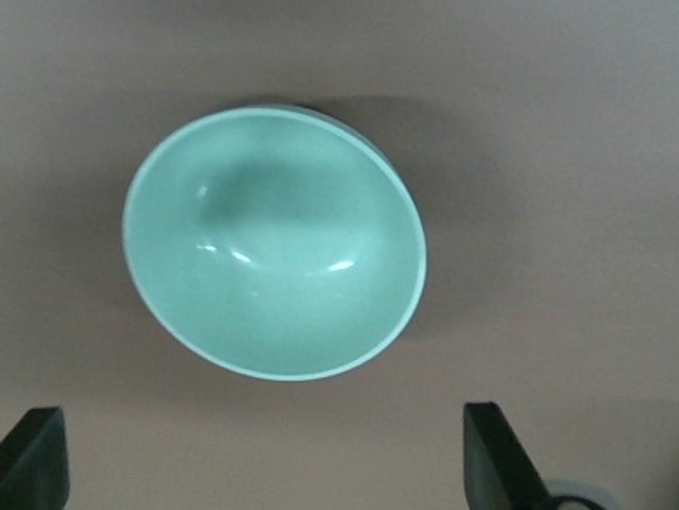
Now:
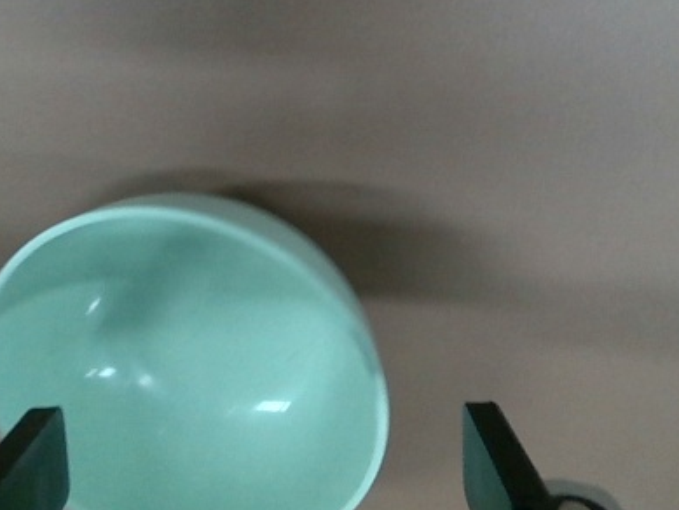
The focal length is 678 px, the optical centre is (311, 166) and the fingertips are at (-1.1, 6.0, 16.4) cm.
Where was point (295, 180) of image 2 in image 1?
[347, 95]
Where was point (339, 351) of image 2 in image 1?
[389, 220]
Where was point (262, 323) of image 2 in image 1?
[329, 204]
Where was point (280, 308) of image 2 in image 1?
[342, 191]
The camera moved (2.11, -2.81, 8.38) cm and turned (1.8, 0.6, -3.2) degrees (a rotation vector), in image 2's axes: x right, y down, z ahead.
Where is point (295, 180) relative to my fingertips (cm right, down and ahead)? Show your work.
In image 1: (347, 95)
Lens distortion: small
With the camera's turn undone = (347, 95) rotated by (-1.8, -0.6, 3.2) degrees = (343, 118)
Parallax in y = 118 - 180 = -62 px
Pixels from centre = 118 - 166 = -48 px
Depth = (focal length · move down - pixels from centre · move ahead) / parallax = (678 · (-2.81) - (-48) · 8.38) / (-62) = (-1905.18 - (-402.24)) / (-62) = -1502.94 / (-62) = 24.2 cm
Right of the camera = (x - centre x) · depth / focal length = (295 - 311) · 24.2 / 678 = -0.6 cm
Down from the camera = (y - centre y) · depth / focal length = (180 - 166) · 24.2 / 678 = 0.5 cm
From the fingertips = (right, down, depth) - fingertips = (-0.6, 0.5, 24.2) - (-1.1, 6.0, 16.4) = (0.5, -5.5, 7.8) cm
Between the fingers? no
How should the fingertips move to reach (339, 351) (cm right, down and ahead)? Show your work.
In image 1: (389, 220)
Lens distortion: small
With the camera's turn undone = (389, 220) rotated by (-1.8, -0.6, 3.2) degrees = (378, 245)
Parallax in y = 245 - 351 = -106 px
Pixels from centre = 245 - 166 = 79 px
Depth = (focal length · move down - pixels from centre · move ahead) / parallax = (678 · (-2.81) - 79 · 8.38) / (-106) = (-1905.18 - 662.02) / (-106) = -2567.2 / (-106) = 24.2 cm
Right of the camera = (x - centre x) · depth / focal length = (339 - 311) · 24.2 / 678 = 1.0 cm
Down from the camera = (y - centre y) · depth / focal length = (351 - 166) · 24.2 / 678 = 6.6 cm
From the fingertips = (right, down, depth) - fingertips = (1.0, 6.6, 24.2) - (-1.1, 6.0, 16.4) = (2.1, 0.6, 7.8) cm
Between the fingers? no
